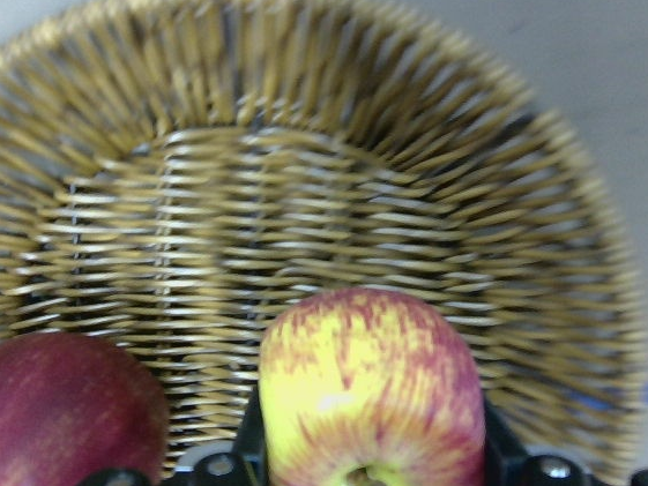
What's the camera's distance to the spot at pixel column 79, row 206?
20.5 cm

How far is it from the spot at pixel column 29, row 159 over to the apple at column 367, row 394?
15.0 cm

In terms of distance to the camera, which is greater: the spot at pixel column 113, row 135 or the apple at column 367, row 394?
the spot at pixel column 113, row 135

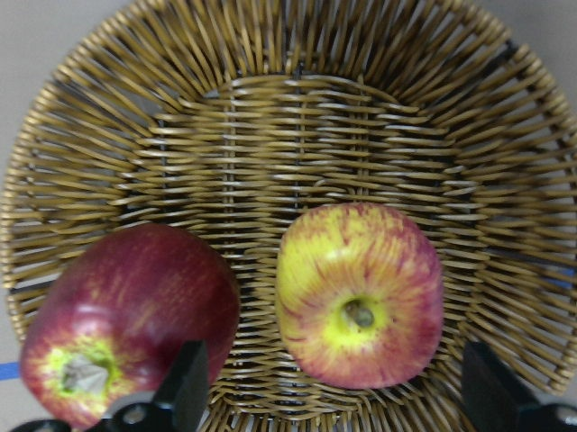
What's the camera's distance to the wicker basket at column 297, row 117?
21.2 cm

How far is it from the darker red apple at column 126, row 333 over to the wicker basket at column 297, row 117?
12.7 cm

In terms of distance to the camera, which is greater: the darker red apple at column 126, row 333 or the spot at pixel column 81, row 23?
the spot at pixel column 81, row 23

